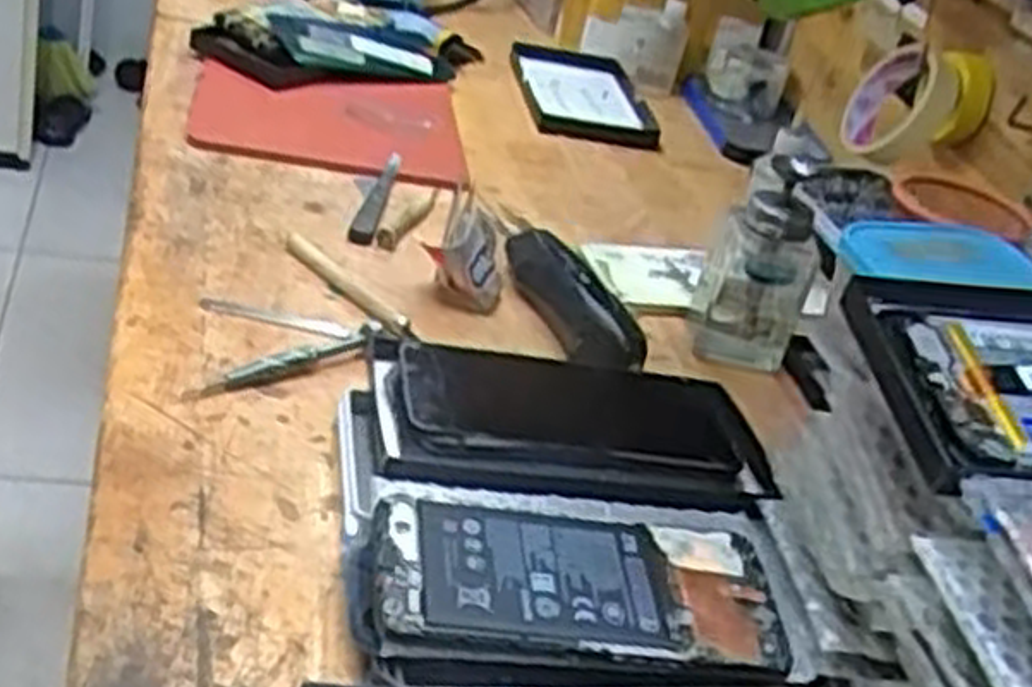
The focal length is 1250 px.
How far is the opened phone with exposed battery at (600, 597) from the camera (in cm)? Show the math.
Edges: (356, 581), (775, 603)
True size ≈ 16.9 cm
Size in the image = √((775 - 356)² + (603 - 581)²) = 420 px
Distance from the camera = focal length × true size / size in the image = 1250 × 16.9 / 420 = 50.3 cm
